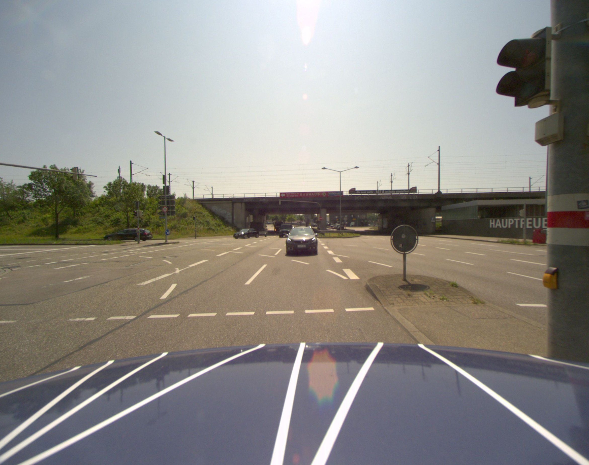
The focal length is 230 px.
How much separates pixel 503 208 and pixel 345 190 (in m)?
23.9

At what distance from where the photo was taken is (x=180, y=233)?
36.5 meters

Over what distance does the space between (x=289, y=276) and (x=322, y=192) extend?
1440 inches

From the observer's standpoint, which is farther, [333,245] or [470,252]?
[333,245]

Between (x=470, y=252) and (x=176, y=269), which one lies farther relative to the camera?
(x=470, y=252)

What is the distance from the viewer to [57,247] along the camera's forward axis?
2113 cm

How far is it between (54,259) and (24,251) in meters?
8.01

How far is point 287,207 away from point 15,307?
41.4 meters

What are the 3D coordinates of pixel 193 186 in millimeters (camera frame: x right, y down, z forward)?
(-29648, -13608, 68922)

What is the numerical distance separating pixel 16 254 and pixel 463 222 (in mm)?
47772

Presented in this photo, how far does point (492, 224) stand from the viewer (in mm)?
27922

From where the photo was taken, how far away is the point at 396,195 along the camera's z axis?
133 feet

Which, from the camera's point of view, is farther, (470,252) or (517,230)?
(517,230)

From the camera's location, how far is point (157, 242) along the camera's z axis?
2586 cm

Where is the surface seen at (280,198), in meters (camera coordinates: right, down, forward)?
(-2.51, -6.60, 44.01)

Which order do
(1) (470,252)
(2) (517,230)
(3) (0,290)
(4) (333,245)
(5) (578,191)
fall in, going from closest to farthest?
1. (3) (0,290)
2. (1) (470,252)
3. (4) (333,245)
4. (2) (517,230)
5. (5) (578,191)

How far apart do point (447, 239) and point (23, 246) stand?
44.8m

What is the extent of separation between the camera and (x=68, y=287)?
7.46 m

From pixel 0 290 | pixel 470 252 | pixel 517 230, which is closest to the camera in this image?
pixel 0 290

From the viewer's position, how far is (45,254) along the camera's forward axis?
16639 millimetres

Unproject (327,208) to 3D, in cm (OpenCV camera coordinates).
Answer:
(707, -510, 4866)

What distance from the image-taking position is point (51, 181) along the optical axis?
31.3 metres

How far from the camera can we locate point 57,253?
17.0 meters
